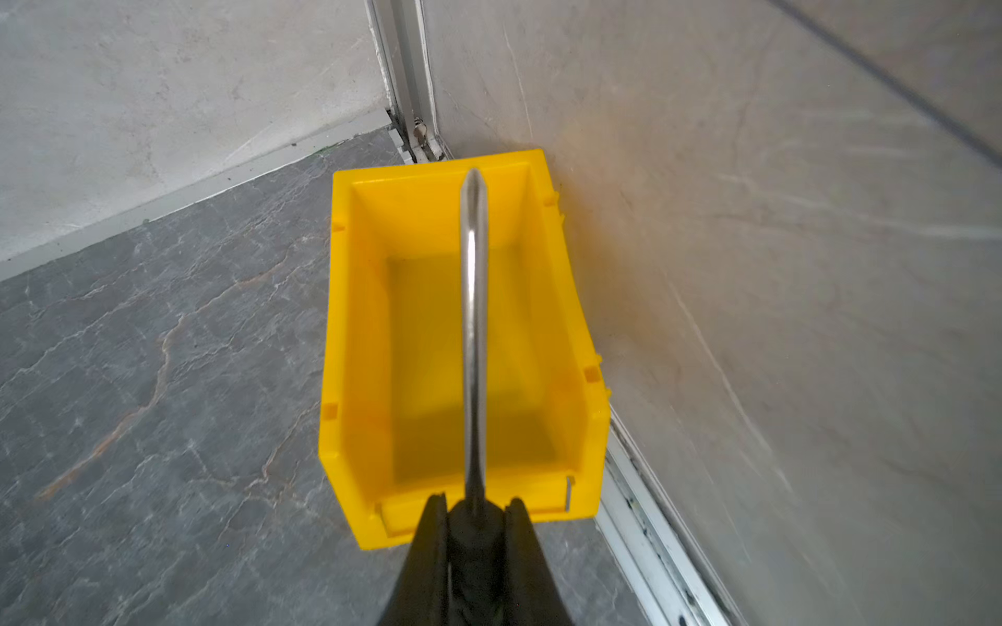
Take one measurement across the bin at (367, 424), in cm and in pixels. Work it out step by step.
True span ≈ 11.9 cm
Edges: (325, 363), (589, 334)
Apparent span = √((589 − 325)² + (363 − 334)²) = 266 px
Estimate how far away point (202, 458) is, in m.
0.217
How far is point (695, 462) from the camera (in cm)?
19.8
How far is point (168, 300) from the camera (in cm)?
25.5
